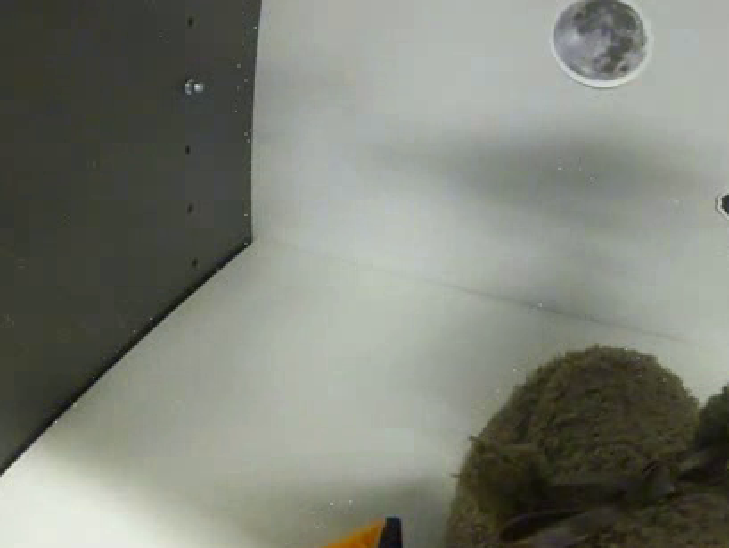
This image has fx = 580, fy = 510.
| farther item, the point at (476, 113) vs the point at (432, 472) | point at (476, 113) |
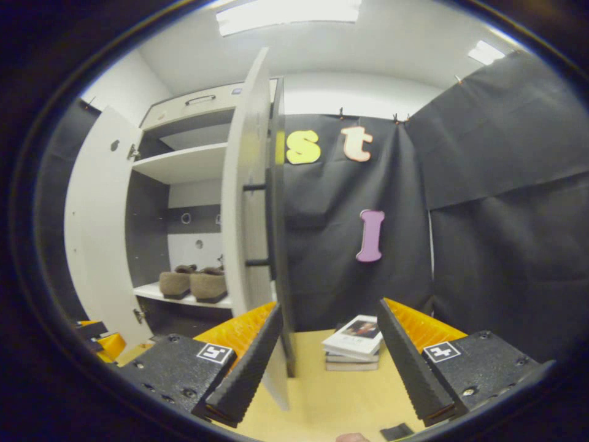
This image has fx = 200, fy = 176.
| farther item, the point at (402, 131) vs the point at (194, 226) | point at (402, 131) |
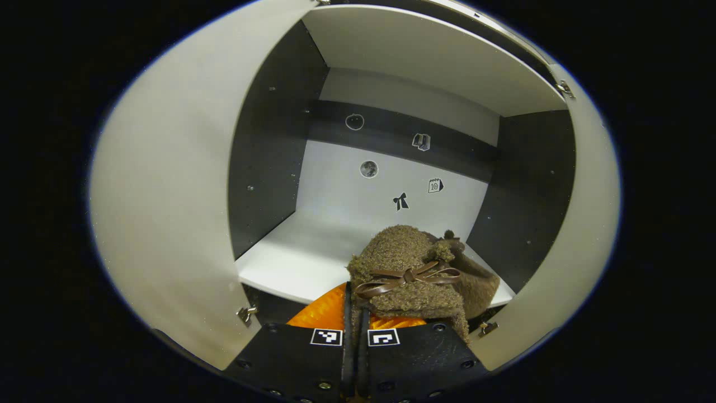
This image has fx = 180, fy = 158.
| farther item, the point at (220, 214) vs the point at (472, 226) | point at (472, 226) |
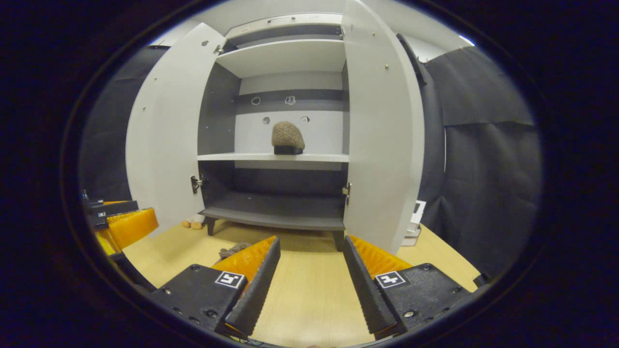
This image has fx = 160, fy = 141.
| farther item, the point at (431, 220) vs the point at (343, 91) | point at (431, 220) |
